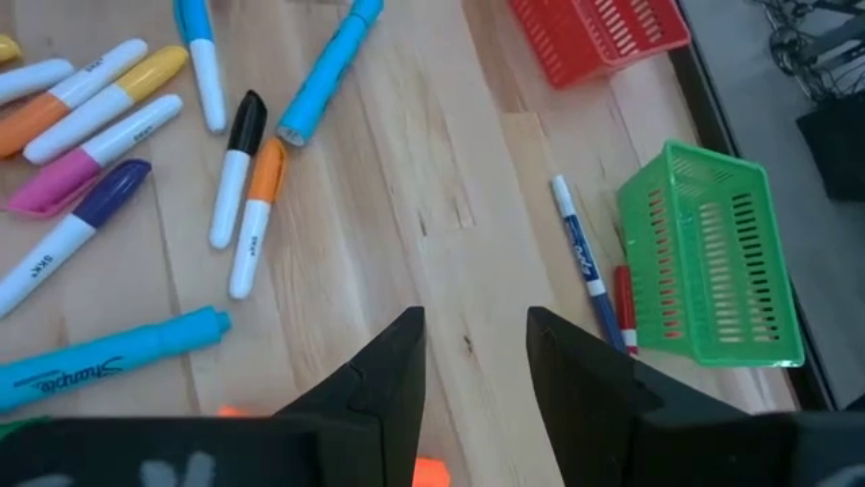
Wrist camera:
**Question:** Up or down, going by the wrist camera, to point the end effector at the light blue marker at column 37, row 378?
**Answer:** down

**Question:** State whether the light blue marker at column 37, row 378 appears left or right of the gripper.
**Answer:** left

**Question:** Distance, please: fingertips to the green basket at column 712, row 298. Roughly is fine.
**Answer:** 334 mm

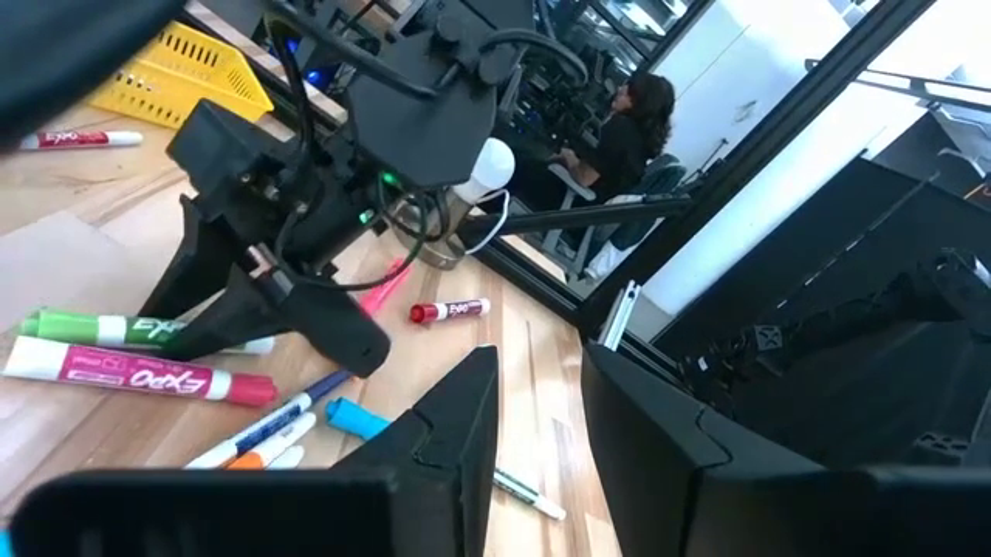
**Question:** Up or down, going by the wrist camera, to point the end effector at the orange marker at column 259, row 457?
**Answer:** down

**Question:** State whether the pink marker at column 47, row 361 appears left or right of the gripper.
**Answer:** left

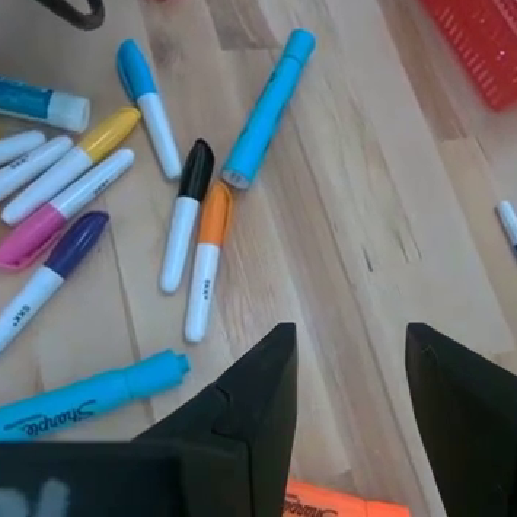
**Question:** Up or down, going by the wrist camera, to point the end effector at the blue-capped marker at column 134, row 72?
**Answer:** up

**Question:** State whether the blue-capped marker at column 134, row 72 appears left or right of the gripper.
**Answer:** left

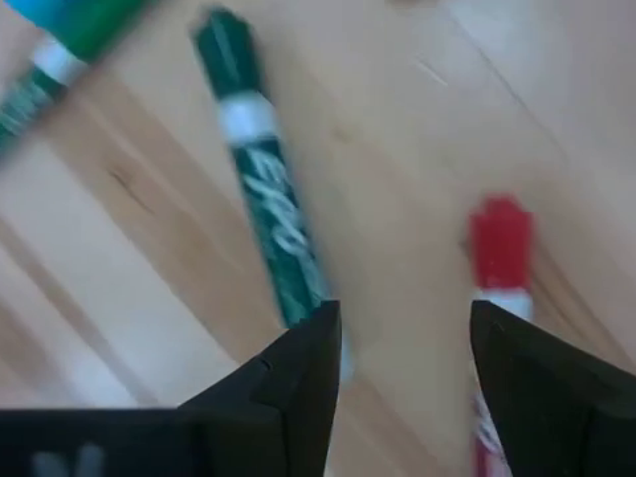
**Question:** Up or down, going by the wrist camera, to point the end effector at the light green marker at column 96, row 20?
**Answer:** up

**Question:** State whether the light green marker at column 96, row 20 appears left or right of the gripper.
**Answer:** left

